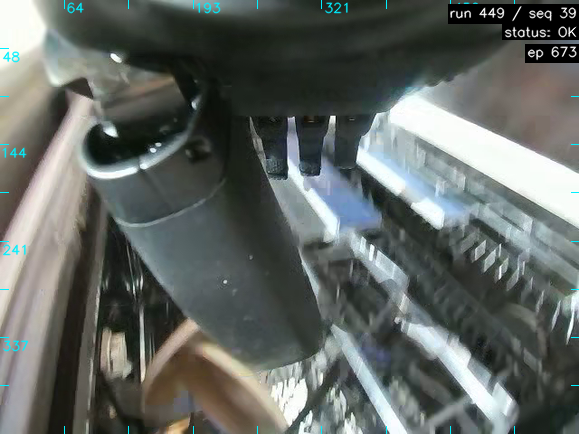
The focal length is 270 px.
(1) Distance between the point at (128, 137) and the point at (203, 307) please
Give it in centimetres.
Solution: 5.1
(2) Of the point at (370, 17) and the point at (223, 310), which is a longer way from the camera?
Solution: point at (223, 310)
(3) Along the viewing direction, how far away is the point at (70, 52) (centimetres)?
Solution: 4.8
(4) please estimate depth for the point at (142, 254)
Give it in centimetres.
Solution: 7.2
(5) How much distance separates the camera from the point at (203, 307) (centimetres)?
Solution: 8.3
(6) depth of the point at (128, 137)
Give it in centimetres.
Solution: 5.5
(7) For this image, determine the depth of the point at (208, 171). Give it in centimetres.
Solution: 5.3
